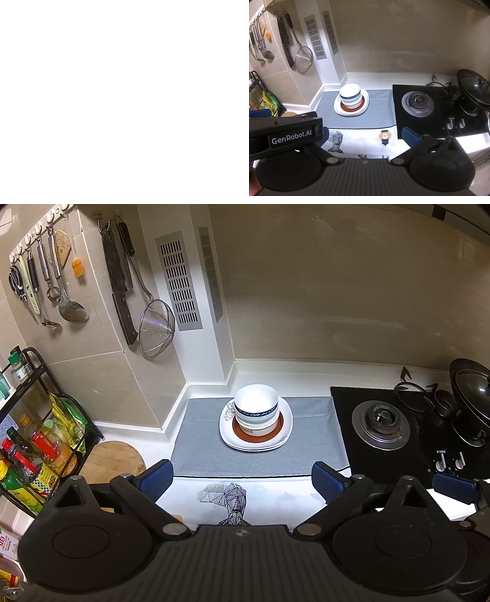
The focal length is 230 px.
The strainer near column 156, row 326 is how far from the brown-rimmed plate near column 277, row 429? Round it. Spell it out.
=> forty-two centimetres
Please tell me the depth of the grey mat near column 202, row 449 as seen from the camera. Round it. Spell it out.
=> sixty-four centimetres
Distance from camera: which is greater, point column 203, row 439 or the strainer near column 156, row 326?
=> point column 203, row 439
